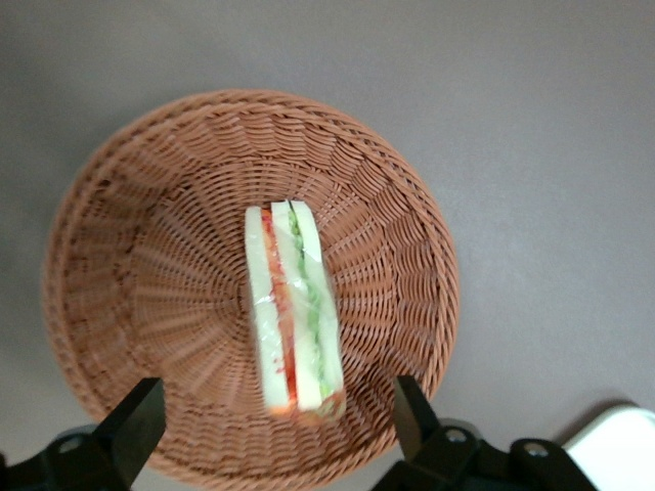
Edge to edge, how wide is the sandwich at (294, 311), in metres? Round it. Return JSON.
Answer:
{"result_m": 0.06}
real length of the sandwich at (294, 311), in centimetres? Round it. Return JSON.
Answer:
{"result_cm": 16}
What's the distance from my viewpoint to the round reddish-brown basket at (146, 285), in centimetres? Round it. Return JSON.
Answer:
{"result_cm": 32}
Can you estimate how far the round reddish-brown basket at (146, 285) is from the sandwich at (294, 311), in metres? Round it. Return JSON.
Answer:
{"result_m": 0.14}
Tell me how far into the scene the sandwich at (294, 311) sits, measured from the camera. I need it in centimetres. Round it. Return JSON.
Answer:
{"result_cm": 27}
